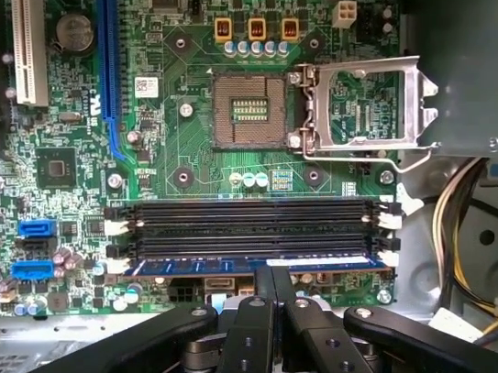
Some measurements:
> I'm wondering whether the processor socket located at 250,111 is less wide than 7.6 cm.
Yes.
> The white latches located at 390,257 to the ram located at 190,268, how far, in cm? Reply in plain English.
A string stretched from the white latches located at 390,257 to the ram located at 190,268 would measure 10.9 cm.
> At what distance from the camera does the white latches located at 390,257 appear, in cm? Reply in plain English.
The range from the camera to the white latches located at 390,257 is 19.6 cm.
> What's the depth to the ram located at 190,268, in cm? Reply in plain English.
Along the camera's viewing axis, the ram located at 190,268 is 19.5 cm out.
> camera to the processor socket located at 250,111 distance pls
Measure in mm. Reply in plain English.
The camera sees the processor socket located at 250,111 at a depth of 205 mm.
